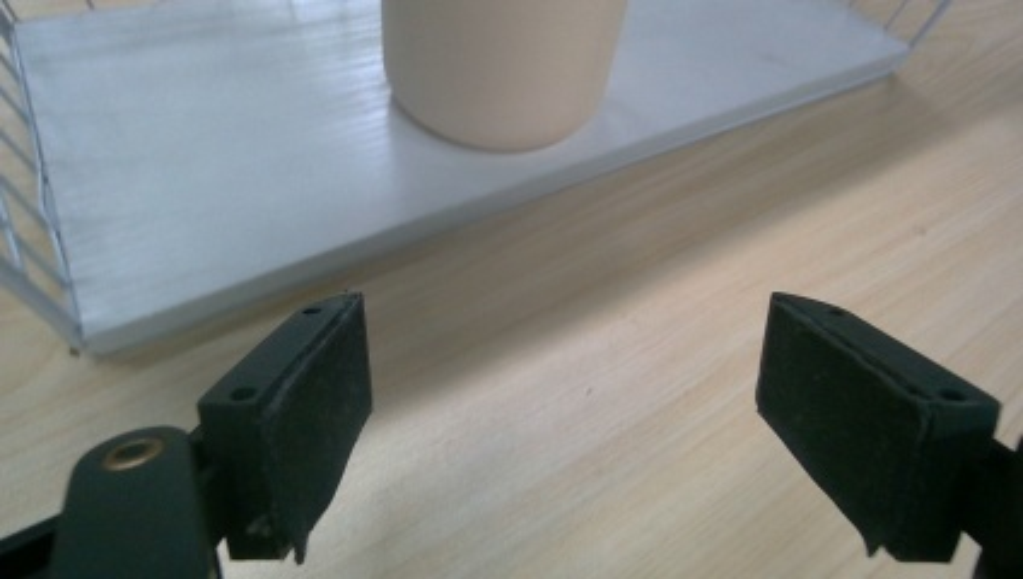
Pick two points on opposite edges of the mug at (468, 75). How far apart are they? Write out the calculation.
Physical size ≈ 7.9 cm
Endpoints: (387, 75), (606, 75)
Size in the image = 606 - 387 = 219 px
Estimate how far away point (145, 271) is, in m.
0.15
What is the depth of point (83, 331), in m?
0.13
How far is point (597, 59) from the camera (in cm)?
17.9
